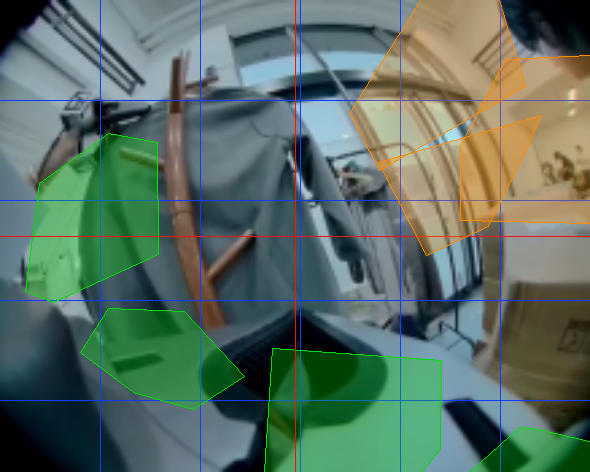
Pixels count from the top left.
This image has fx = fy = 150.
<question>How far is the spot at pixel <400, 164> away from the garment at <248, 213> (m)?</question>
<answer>1.510 m</answer>
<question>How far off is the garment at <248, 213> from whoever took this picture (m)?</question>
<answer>0.237 m</answer>
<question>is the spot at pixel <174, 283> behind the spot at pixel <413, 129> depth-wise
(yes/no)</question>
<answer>No</answer>
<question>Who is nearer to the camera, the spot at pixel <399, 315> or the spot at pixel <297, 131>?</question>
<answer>The spot at pixel <297, 131></answer>
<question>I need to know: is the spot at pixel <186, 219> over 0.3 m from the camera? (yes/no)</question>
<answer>No</answer>
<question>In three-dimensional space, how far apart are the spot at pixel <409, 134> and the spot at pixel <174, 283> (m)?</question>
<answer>1.981 m</answer>
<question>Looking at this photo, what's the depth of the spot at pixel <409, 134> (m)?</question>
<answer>1.155 m</answer>
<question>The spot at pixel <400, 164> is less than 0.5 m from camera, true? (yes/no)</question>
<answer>No</answer>
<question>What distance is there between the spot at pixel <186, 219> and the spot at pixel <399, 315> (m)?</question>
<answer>1.401 m</answer>
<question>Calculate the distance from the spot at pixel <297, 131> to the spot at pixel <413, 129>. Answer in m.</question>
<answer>1.777 m</answer>
